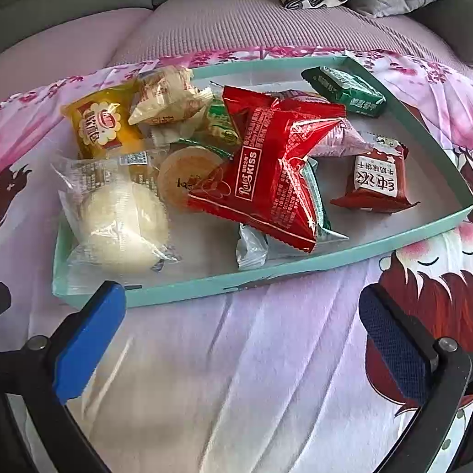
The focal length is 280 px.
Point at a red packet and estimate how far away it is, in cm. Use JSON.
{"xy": [272, 176], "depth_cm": 13.3}
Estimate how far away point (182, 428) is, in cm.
11.2
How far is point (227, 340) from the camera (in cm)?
14.4
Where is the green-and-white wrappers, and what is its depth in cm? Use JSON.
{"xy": [251, 247], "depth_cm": 16.0}
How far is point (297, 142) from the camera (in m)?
0.14
